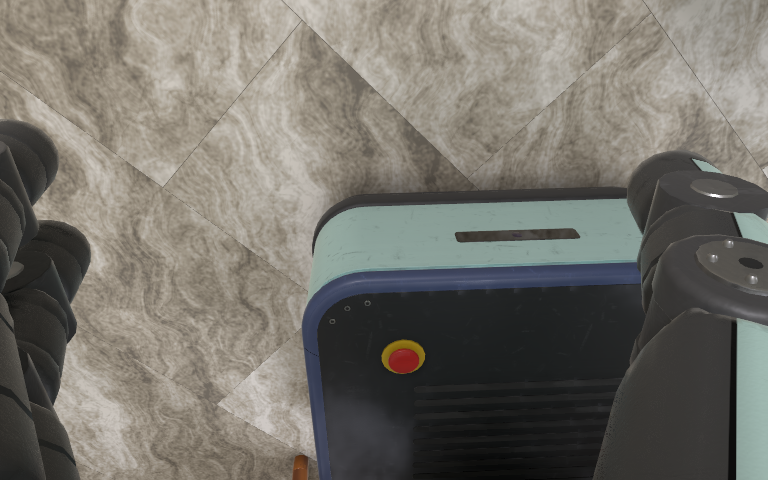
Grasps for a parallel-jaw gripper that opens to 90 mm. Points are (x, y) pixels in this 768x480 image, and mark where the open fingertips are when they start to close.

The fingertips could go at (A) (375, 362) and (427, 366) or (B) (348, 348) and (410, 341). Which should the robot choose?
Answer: A

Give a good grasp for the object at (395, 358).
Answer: [[378, 359], [427, 354]]

